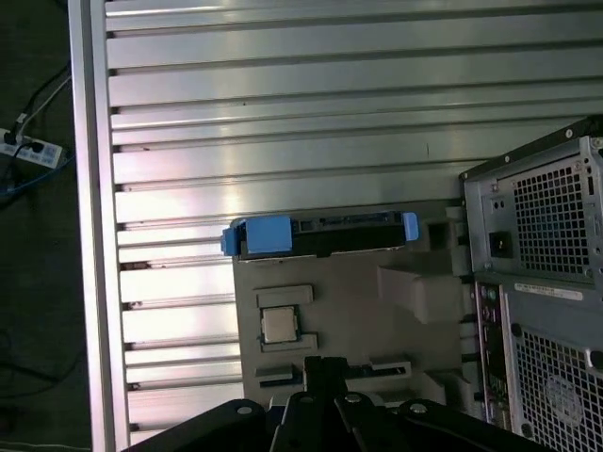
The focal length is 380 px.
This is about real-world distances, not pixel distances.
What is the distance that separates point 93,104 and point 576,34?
51.6 cm

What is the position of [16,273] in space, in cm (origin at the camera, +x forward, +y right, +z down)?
(117.6, -90.0, 13.8)

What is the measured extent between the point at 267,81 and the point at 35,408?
4.344 feet

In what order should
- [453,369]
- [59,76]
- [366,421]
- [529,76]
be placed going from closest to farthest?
[366,421] → [453,369] → [529,76] → [59,76]

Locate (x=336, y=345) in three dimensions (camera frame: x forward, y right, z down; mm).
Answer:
(367, 37, 113)

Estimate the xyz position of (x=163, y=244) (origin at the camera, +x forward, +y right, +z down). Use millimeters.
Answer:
(378, -137, 14)

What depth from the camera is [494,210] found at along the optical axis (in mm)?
352

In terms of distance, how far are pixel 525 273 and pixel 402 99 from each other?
206 millimetres

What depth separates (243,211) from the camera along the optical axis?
1.245 ft

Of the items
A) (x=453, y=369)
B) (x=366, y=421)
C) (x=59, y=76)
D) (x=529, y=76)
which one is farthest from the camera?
(x=59, y=76)

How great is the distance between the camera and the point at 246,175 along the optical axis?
38.3 cm

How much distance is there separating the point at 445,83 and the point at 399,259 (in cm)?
19.2

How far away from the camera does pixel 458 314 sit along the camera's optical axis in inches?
9.18

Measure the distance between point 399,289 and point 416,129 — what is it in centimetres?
18.2

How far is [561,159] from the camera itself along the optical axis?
0.853ft

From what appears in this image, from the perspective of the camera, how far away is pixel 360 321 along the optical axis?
14.52 inches

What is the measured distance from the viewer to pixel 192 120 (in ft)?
1.258

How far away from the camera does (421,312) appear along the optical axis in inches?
9.30

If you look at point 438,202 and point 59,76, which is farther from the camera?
point 59,76

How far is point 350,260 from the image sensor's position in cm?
37.1

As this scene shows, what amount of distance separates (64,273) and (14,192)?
0.305 m

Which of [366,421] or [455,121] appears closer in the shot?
[366,421]
